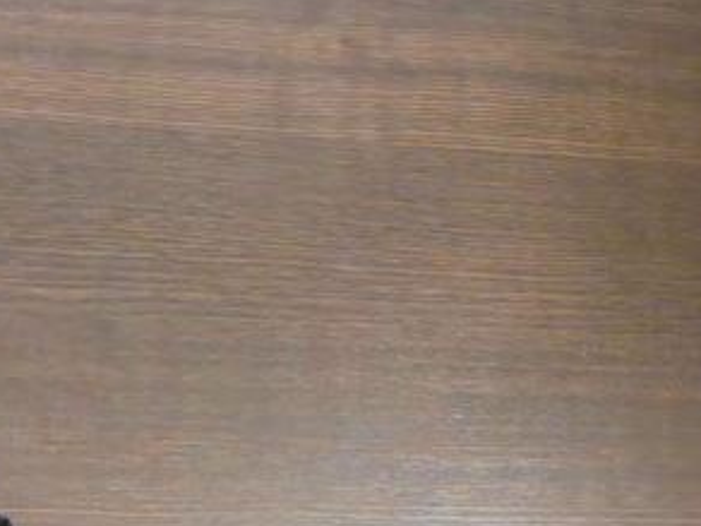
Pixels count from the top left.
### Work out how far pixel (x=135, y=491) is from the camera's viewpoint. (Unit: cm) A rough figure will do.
Roughly 40 cm from the viewpoint.

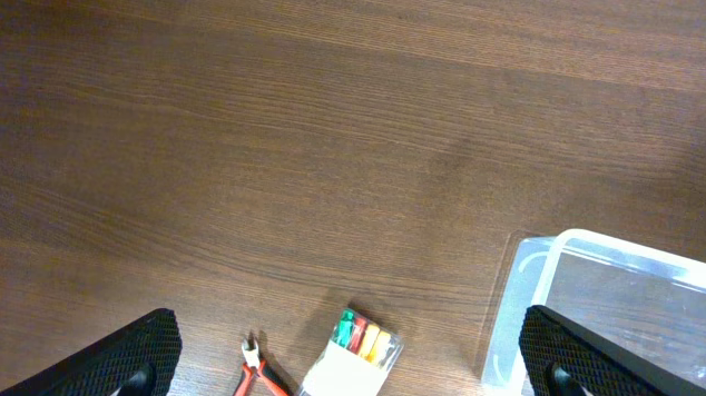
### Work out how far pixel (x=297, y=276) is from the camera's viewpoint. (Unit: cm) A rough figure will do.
Roughly 39 cm from the viewpoint.

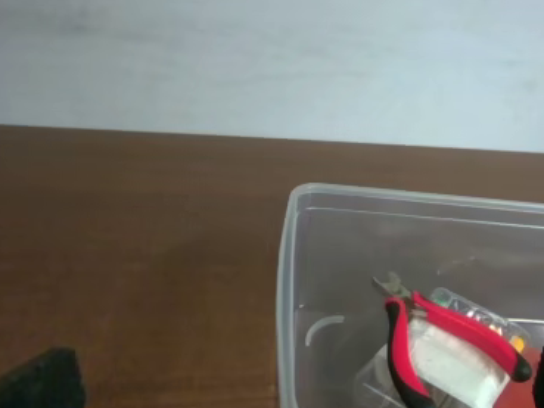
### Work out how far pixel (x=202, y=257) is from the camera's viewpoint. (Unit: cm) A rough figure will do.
Roughly 40 cm from the viewpoint.

